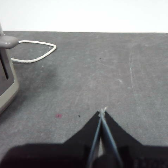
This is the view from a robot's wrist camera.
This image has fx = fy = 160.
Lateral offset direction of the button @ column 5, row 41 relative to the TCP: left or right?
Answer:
Going by the photo, left.
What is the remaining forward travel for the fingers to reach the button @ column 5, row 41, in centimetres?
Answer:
Close to 12.2 cm.
